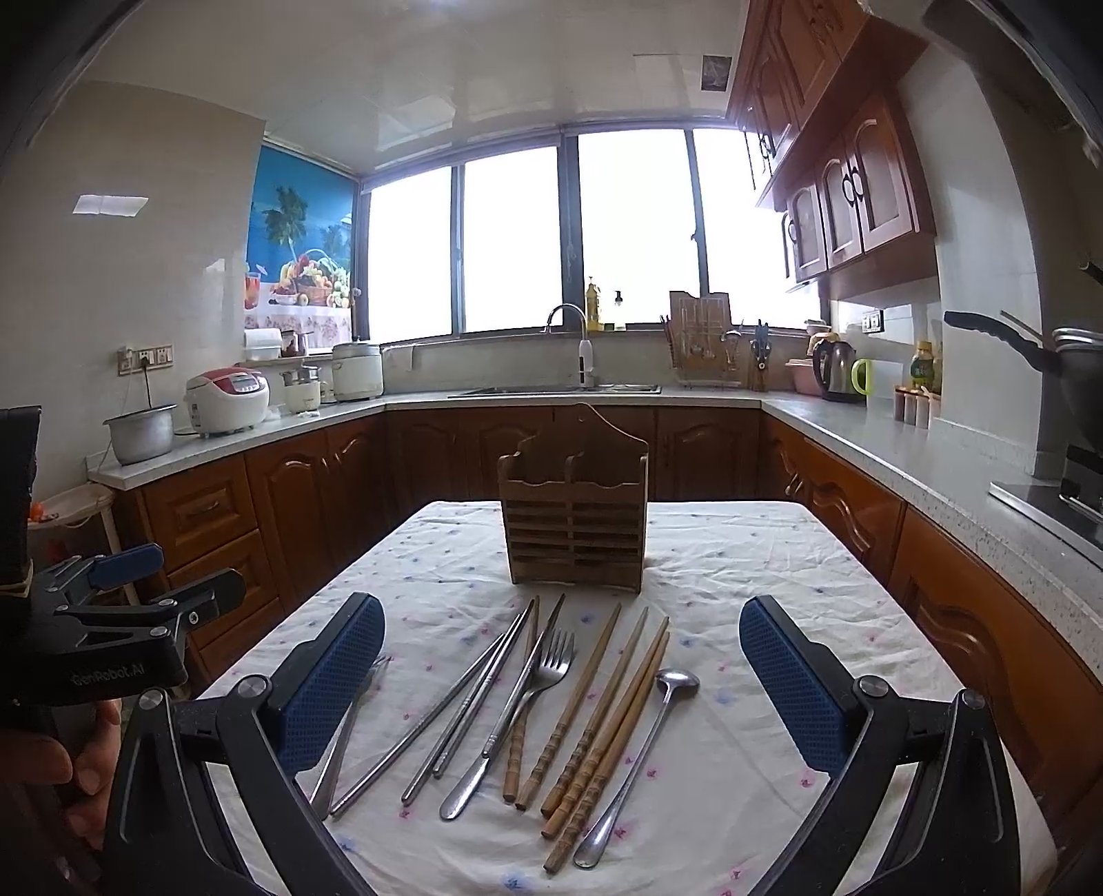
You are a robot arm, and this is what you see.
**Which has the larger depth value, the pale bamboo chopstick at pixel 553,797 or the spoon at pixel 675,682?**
The spoon.

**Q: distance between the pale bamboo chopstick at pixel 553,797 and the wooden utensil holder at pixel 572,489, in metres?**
~0.277 m.

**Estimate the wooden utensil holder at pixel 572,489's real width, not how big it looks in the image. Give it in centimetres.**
~14.5 cm.

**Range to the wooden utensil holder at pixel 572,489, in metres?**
~0.409 m.

